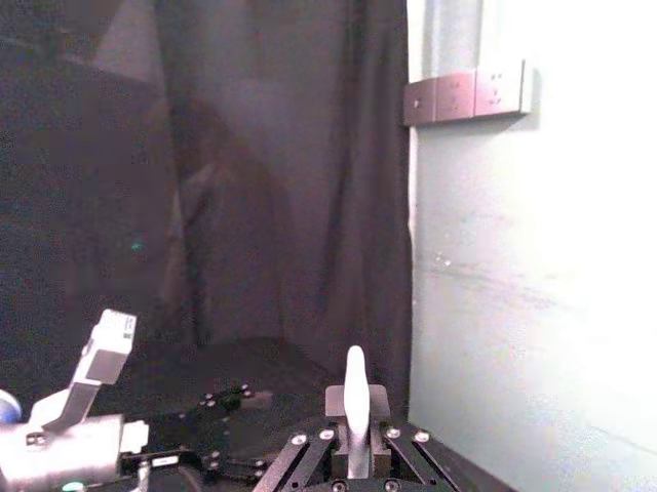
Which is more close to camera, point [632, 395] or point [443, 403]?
Point [632, 395]
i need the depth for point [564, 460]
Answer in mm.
736 mm
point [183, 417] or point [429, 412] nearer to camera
Point [183, 417]
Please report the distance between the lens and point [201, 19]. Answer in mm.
754 mm
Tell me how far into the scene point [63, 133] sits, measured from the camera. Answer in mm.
688 mm
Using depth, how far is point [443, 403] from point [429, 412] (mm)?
59 mm
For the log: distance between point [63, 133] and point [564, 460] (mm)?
1067 mm
